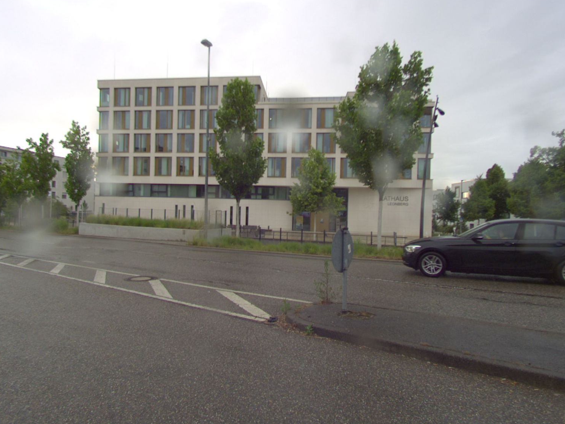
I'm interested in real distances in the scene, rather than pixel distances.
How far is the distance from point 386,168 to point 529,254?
691 cm

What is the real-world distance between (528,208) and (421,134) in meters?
26.7

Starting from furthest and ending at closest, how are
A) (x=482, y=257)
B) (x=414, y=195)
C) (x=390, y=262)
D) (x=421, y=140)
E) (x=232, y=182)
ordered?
1. (x=414, y=195)
2. (x=232, y=182)
3. (x=421, y=140)
4. (x=390, y=262)
5. (x=482, y=257)

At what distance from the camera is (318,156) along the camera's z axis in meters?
29.4

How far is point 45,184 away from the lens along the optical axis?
27944 millimetres

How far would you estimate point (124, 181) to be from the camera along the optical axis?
52.8m

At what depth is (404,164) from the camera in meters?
14.5

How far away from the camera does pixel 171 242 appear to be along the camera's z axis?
1921cm

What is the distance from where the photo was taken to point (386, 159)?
14.7 meters

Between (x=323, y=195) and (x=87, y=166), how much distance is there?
55.3 feet

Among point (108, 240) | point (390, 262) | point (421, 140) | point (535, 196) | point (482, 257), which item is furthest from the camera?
point (535, 196)

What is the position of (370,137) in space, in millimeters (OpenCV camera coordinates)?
(3272, -2735, 14512)

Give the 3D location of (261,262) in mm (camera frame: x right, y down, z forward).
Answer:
(-673, 1579, 12102)

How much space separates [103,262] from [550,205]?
37942 mm

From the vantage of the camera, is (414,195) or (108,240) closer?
(108,240)

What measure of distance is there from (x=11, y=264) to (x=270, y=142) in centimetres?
4278

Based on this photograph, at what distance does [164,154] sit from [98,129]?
10911mm

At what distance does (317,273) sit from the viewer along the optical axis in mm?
9980

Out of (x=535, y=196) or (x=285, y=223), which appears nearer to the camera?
(x=535, y=196)

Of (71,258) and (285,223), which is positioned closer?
(71,258)

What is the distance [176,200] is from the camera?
52.5 m

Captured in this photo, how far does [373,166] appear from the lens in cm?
1477

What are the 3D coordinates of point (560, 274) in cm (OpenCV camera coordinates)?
(574, 125, 838)
